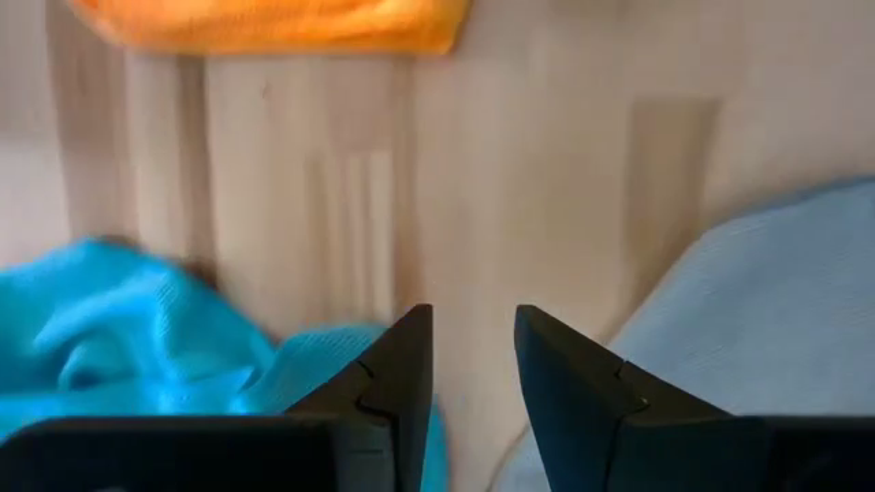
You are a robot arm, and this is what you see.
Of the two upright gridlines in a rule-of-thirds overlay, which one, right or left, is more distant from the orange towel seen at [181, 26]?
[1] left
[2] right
2

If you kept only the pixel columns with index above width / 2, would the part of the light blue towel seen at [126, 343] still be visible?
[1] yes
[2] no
2

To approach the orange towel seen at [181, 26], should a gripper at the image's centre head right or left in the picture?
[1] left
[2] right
1

